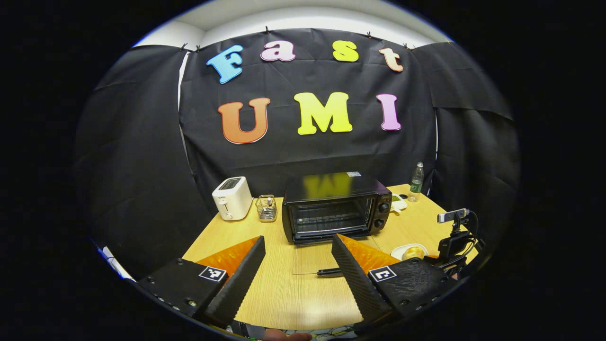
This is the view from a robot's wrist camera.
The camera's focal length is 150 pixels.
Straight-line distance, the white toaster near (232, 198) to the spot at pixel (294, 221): 0.284 m.
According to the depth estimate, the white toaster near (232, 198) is 0.558 m from the camera.
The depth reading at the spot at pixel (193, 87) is 0.596 m.
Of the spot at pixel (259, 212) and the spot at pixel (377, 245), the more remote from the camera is the spot at pixel (259, 212).
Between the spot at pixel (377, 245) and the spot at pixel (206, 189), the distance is 0.965 m.
